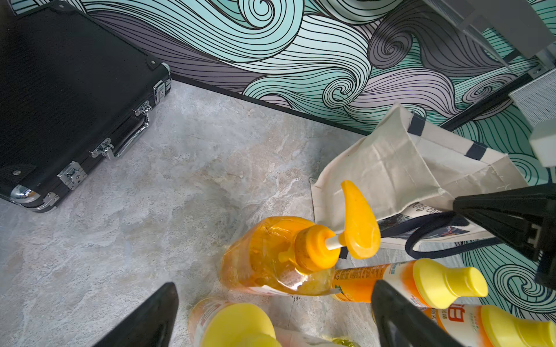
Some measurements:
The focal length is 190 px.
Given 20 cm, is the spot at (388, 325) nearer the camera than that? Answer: Yep.
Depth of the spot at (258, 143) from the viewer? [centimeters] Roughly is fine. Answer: The spot at (258, 143) sits about 48 cm away.
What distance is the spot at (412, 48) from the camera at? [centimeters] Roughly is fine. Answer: Around 49 cm.
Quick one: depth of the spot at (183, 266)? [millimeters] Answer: I'd estimate 311 mm.
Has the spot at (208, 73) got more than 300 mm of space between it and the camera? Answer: Yep.
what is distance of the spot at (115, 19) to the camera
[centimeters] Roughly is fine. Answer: Estimated at 38 cm.
